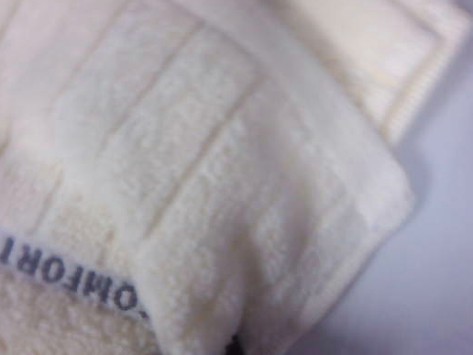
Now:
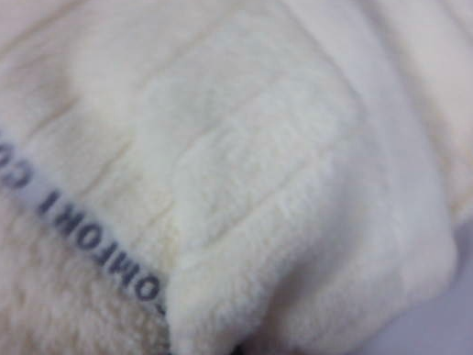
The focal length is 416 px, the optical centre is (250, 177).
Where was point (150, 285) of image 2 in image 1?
moved
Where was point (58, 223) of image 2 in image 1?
moved
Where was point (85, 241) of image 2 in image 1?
moved
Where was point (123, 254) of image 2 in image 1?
moved
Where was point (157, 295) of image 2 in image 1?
moved
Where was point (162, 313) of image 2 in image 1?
moved
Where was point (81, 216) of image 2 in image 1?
moved
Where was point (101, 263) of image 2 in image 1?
moved
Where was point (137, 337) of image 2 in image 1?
moved
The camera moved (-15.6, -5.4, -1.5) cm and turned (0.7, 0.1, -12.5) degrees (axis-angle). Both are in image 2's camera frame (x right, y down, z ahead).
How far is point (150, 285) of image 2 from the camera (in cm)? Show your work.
Match in image 1: it moved, so can't triangulate
Estimated depth ≈ 9.6 cm
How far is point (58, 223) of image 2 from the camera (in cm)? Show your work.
Match in image 1: it moved, so can't triangulate
Estimated depth ≈ 9.8 cm
